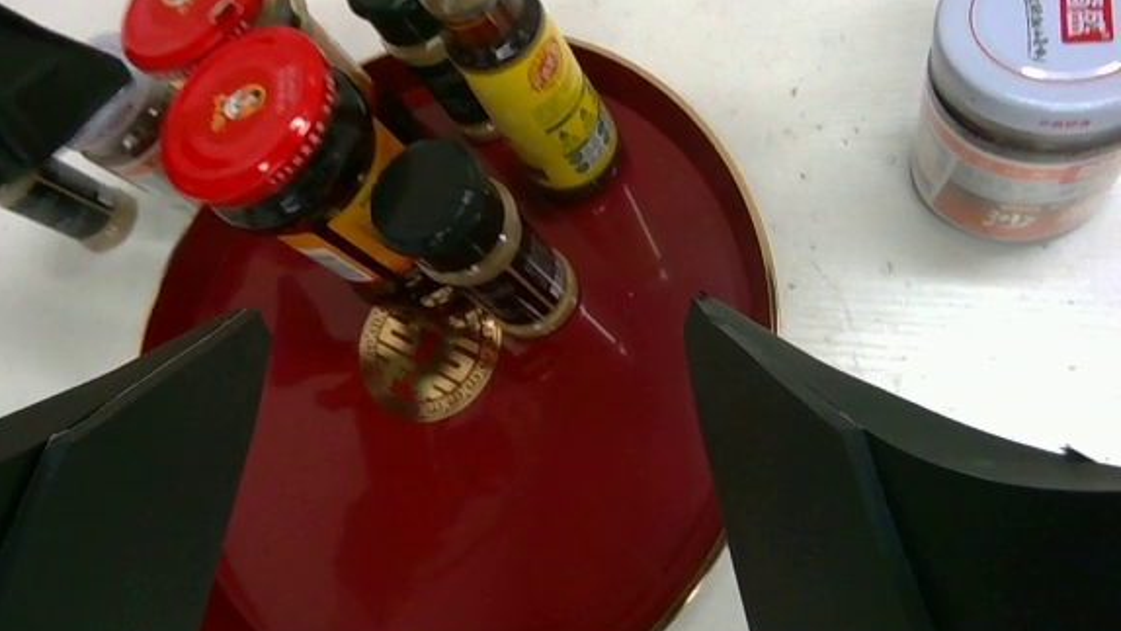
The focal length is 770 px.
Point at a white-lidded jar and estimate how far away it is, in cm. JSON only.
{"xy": [1018, 127], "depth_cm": 20.7}
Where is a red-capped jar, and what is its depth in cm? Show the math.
Location: (272, 137)
Endpoints: (273, 233), (348, 78)
Span in pixels = sqrt((348 - 273)**2 + (233 - 78)**2) = 172 px
Physical span ~ 5.8 cm
Distance = focal length * physical span / span in pixels = 770 * 5.8 / 172 = 26.0 cm
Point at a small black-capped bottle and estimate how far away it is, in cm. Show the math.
Location: (438, 210)
Endpoints: (439, 281), (515, 205)
Span in pixels = sqrt((515 - 439)**2 + (281 - 205)**2) = 107 px
Physical span ~ 3.6 cm
Distance = focal length * physical span / span in pixels = 770 * 3.6 / 107 = 25.9 cm
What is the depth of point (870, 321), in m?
0.281
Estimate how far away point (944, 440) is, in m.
0.079
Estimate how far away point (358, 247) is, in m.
0.283
